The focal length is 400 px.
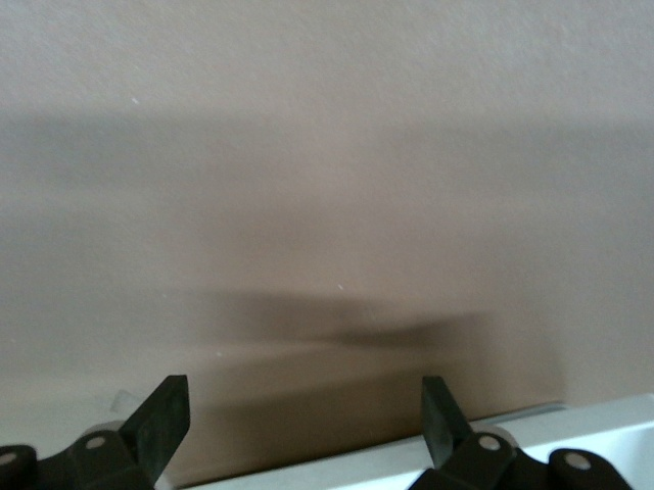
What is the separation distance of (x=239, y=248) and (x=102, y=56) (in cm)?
10.2

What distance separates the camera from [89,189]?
0.188 meters

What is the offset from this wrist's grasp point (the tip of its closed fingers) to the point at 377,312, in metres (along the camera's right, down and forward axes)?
(0.036, -0.028, 0.051)

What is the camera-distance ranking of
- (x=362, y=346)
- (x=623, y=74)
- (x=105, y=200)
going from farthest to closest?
1. (x=362, y=346)
2. (x=105, y=200)
3. (x=623, y=74)

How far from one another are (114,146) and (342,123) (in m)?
0.105

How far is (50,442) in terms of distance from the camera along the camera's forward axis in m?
0.256

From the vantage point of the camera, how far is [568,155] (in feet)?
0.590

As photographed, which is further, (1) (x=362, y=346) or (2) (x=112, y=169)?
(1) (x=362, y=346)

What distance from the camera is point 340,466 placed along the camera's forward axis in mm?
174

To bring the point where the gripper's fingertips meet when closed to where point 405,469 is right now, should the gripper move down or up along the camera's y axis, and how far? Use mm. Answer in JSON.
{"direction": "down", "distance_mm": 28}

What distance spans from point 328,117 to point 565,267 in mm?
143

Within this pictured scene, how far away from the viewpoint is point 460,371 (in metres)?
0.231

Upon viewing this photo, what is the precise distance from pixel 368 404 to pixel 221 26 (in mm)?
214

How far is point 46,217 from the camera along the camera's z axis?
195 millimetres

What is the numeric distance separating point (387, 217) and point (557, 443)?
0.120 meters

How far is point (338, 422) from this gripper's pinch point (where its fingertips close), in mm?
96

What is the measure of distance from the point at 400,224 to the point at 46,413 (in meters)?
0.247

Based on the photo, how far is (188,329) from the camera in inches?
8.67

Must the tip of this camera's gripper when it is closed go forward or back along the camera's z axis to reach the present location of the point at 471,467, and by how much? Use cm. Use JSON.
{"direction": "back", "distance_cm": 7.0}

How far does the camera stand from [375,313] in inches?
8.47

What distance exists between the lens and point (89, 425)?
0.820 ft

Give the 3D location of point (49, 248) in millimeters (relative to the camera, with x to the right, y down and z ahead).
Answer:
(-144, 0, 201)

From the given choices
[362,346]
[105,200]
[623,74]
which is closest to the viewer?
[623,74]

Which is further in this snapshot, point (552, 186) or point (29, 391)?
point (29, 391)

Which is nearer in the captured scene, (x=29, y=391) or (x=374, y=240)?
(x=374, y=240)

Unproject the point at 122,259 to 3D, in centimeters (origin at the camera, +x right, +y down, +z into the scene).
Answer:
(-10.7, 0.5, 20.3)

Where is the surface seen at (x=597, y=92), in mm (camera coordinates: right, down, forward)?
(115, -68, 169)
